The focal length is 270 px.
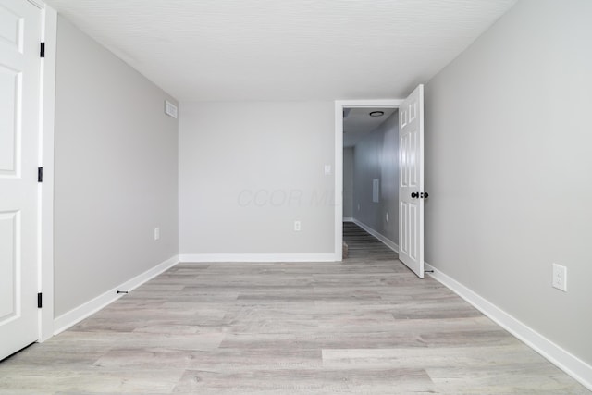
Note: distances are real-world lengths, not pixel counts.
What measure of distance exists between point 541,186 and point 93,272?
9.99 feet

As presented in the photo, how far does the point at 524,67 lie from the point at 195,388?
8.30ft

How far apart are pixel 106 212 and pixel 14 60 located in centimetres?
112

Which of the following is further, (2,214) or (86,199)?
(86,199)

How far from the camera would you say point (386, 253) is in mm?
3816

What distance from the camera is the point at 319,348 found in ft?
5.05

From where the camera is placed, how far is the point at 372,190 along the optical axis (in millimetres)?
5535

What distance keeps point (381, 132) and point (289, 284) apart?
3.40 m

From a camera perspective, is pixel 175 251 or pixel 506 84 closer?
pixel 506 84

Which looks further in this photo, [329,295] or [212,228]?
[212,228]

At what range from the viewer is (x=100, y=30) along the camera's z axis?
6.30 ft

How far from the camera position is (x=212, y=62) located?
2.38m

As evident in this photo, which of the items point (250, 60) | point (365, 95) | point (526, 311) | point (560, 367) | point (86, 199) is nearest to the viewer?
point (560, 367)

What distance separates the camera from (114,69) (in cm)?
225

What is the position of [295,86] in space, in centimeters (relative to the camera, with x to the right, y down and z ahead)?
(-1, -122, 293)

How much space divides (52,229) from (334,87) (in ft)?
8.97

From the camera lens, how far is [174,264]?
3330 millimetres

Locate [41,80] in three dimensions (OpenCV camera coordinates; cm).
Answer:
(-154, -70, 160)

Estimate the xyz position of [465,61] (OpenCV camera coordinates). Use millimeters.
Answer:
(1405, -1125, 2203)

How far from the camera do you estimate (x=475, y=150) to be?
209 cm

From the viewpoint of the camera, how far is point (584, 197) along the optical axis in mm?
1276

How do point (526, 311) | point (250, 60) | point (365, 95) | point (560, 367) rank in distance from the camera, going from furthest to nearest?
point (365, 95)
point (250, 60)
point (526, 311)
point (560, 367)

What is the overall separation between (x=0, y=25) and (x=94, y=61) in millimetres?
653
